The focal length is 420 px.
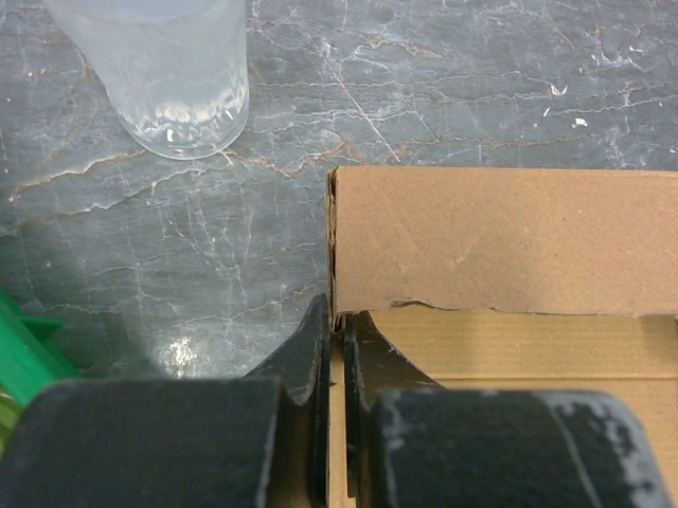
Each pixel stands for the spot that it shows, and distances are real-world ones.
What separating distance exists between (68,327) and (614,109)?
33.0 cm

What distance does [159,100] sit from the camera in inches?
6.44

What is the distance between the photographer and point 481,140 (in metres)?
0.24

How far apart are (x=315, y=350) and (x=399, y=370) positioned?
0.070 ft

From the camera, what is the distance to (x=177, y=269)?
198mm

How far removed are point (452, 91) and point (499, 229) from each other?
0.16 m

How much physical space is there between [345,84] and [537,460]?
0.23 metres

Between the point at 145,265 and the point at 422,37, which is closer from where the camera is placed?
the point at 145,265

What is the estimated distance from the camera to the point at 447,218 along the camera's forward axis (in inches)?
4.54

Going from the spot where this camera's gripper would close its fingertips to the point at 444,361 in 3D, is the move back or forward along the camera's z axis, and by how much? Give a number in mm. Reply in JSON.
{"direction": "forward", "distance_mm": 47}

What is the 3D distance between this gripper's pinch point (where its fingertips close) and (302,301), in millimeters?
58

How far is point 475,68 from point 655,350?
0.610 feet

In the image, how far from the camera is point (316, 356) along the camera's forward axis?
0.09 m

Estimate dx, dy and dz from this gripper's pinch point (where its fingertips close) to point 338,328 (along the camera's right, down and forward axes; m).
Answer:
(0.000, 0.001, -0.036)

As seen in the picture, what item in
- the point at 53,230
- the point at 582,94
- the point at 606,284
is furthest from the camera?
the point at 582,94

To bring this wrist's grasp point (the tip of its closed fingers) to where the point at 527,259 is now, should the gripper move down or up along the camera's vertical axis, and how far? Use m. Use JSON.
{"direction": "up", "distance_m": 0.018}

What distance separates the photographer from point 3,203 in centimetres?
19.2

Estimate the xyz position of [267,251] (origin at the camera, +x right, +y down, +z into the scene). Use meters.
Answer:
(-0.039, -0.002, 0.206)

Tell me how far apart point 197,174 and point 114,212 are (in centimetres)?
4.3

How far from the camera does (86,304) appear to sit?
18.8 centimetres

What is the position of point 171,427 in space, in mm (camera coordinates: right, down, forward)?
(-13, 13, 32)

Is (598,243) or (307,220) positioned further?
(307,220)

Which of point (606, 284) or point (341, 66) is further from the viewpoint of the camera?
point (341, 66)

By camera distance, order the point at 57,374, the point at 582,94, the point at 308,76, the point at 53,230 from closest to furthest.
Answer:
the point at 57,374 < the point at 53,230 < the point at 308,76 < the point at 582,94

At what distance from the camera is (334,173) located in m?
0.13

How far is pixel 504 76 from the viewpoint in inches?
9.97

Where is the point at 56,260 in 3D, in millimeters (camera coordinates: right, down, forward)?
(-134, 3, 190)
